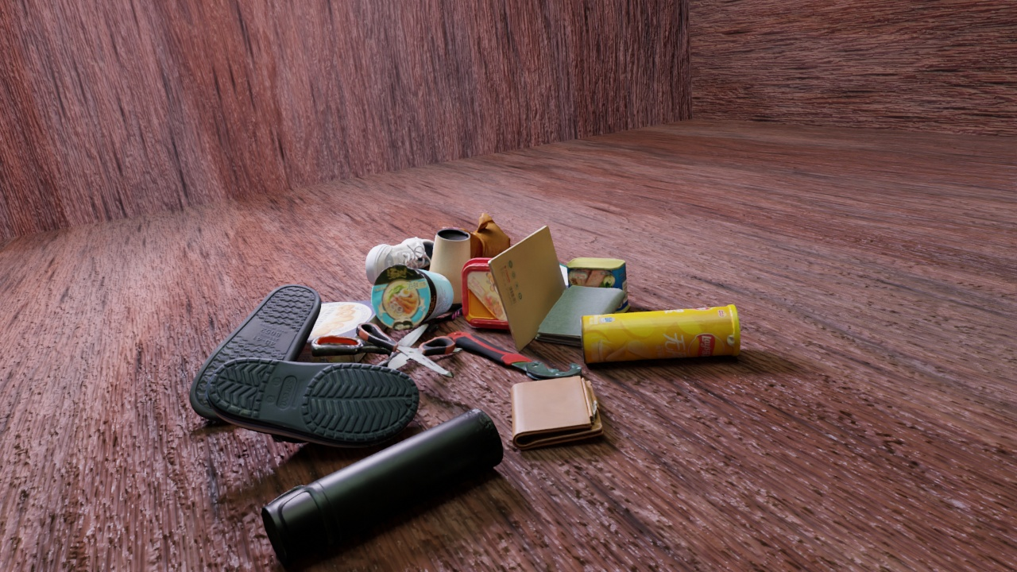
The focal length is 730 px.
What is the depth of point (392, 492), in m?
0.71
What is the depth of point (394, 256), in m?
1.47
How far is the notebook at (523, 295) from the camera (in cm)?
117.1
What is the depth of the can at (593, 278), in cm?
122.6
